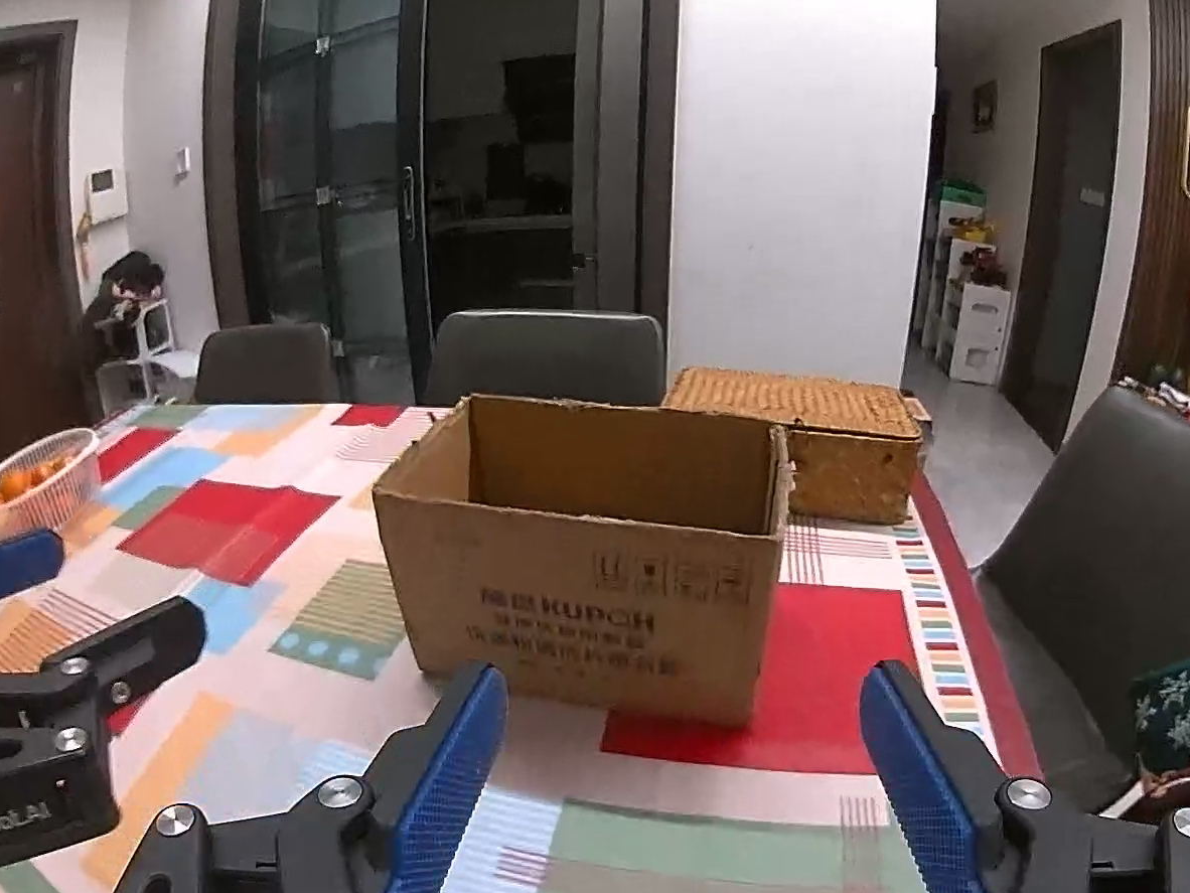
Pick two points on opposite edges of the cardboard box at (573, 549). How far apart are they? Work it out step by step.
Real size ~ 20.4 cm
Opposite edges: (553, 697), (593, 405)
Size in pixels = sqrt((593 - 553)**2 + (697 - 405)**2) = 295 px
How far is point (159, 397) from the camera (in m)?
1.582
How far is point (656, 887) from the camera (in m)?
0.278
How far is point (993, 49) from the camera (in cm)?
292.4
